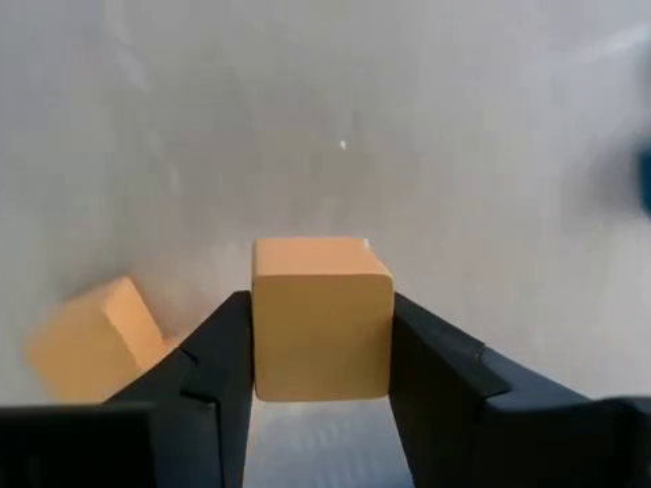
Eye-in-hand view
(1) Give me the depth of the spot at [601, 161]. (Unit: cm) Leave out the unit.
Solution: 18.3
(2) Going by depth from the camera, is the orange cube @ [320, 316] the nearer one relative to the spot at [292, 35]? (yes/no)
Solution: yes
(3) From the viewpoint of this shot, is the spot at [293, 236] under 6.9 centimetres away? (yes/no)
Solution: no
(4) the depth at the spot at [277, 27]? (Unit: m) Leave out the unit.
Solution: 0.148
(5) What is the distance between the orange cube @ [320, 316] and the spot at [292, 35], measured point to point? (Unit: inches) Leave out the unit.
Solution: 4.2
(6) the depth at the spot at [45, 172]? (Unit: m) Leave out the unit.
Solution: 0.146
